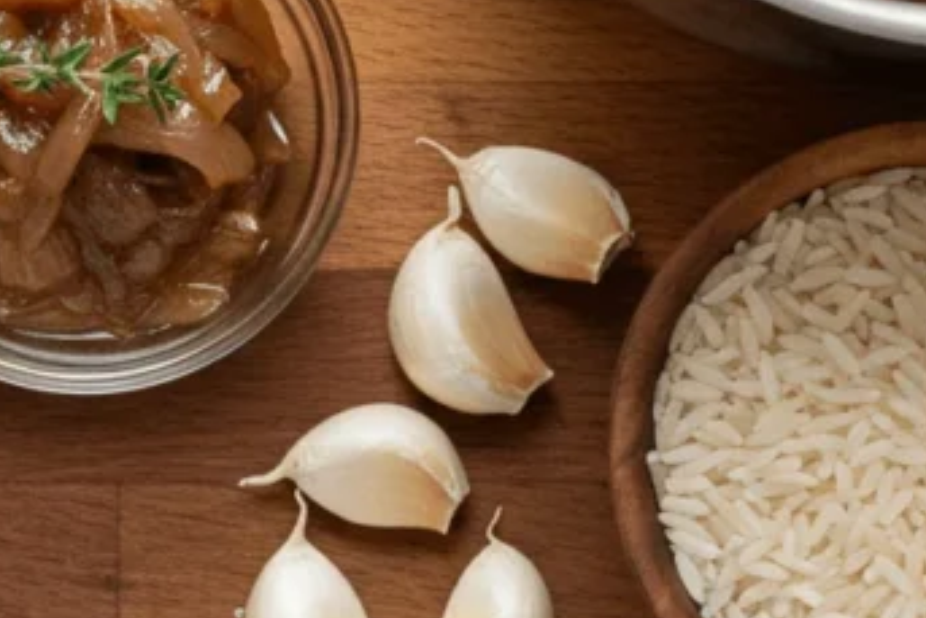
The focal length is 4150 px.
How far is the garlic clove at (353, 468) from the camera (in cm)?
75.5
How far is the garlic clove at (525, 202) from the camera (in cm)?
75.5
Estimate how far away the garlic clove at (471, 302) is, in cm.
75.4
